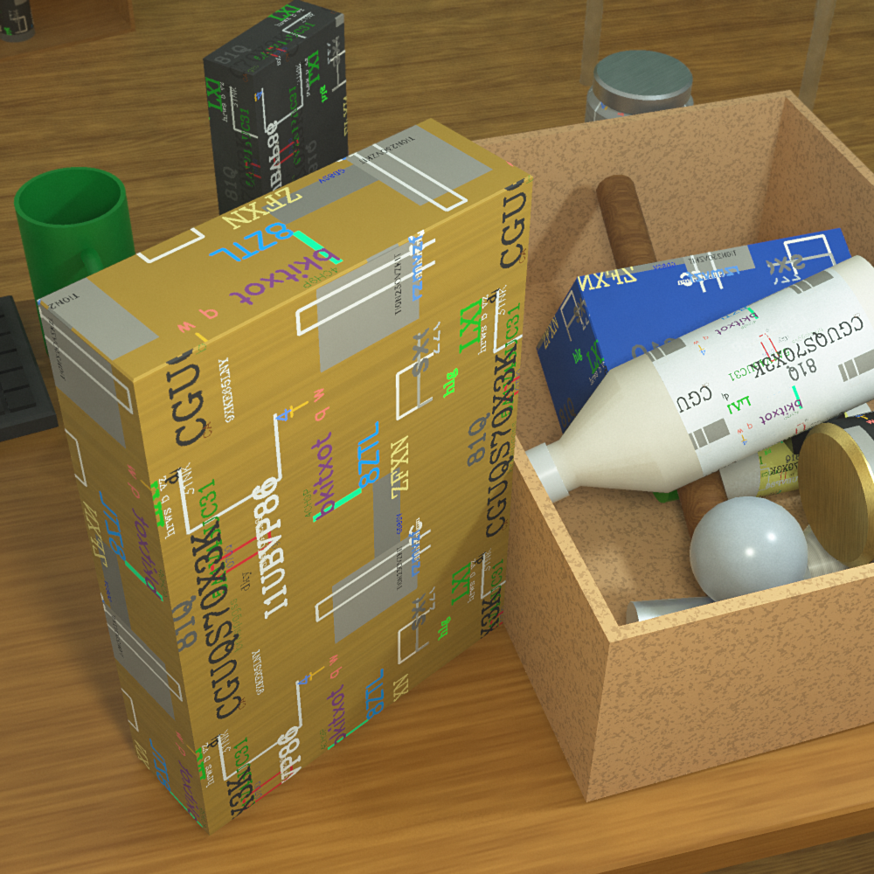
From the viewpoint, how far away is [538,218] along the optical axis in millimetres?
960

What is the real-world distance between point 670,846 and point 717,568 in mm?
133

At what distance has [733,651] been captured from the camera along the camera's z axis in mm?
650

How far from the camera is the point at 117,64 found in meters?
2.600

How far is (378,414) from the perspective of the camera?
59.8 cm

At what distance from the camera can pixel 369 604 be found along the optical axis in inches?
26.42

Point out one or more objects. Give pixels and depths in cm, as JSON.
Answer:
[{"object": "ball", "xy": [747, 548], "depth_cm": 68.4}]

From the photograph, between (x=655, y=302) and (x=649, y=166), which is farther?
(x=649, y=166)

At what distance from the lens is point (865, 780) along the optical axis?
0.710 metres

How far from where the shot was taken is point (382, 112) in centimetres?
248.8

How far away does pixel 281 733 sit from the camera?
2.219ft

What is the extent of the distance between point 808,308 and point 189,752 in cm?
35.9

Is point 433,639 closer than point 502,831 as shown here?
No

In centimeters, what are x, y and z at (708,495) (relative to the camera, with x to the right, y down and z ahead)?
(14.4, 3.1, 76.7)

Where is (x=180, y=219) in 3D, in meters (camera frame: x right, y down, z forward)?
(-0.397, -0.336, 2.241)

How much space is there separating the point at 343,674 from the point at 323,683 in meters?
0.013

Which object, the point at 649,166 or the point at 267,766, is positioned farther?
the point at 649,166

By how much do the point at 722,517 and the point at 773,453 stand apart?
0.428 ft
